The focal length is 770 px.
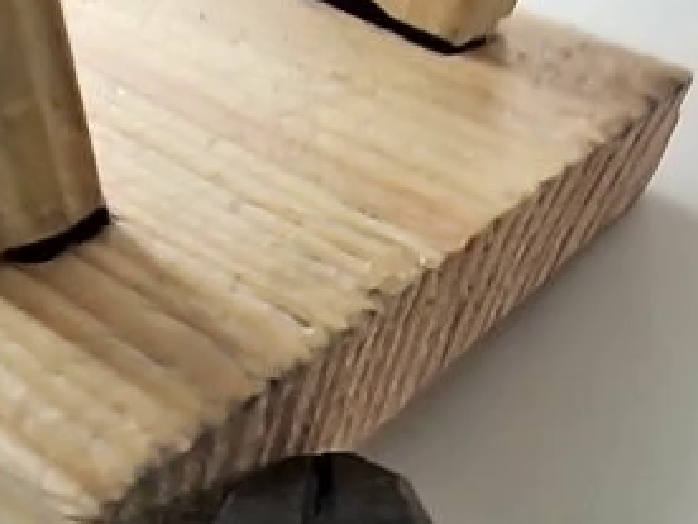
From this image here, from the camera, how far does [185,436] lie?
7.6 centimetres

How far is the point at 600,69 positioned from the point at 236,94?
0.228 feet

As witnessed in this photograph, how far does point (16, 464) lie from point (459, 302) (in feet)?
0.212

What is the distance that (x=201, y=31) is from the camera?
6.02 inches

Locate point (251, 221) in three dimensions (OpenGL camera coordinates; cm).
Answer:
(-1.3, 0.5, -10.6)

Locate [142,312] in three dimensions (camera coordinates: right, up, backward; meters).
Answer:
(-0.024, -0.006, -0.090)

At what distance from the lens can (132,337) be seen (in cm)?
8.6

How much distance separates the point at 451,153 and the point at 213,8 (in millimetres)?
64

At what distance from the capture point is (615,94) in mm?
149

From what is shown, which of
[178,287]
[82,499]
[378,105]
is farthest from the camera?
[378,105]

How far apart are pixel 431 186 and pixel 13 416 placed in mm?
67

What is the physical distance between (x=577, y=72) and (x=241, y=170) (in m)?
0.073

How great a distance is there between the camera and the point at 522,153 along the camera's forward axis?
0.128 metres

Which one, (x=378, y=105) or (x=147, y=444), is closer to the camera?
(x=147, y=444)

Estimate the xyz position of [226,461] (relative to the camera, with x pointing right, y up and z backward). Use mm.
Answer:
(-13, -21, -81)

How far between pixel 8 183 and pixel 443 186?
0.193ft

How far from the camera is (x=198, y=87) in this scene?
135 mm

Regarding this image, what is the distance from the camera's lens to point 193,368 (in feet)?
0.274

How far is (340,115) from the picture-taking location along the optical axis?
132mm

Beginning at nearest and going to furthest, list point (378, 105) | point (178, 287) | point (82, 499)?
point (82, 499) → point (178, 287) → point (378, 105)

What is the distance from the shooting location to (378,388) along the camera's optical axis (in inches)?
4.02

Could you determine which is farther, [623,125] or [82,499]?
[623,125]
